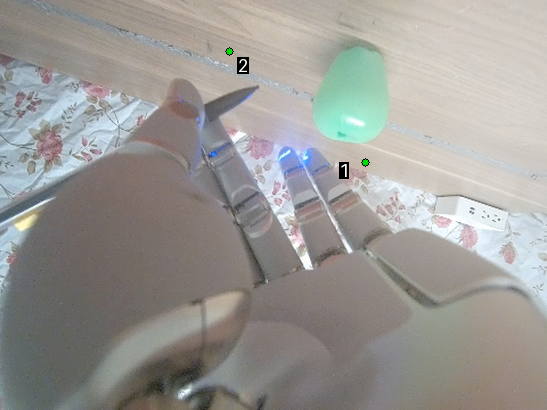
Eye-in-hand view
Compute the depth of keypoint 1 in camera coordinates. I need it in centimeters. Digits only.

54.2

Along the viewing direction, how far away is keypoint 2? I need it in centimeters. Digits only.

29.9

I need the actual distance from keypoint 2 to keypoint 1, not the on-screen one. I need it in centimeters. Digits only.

35.6

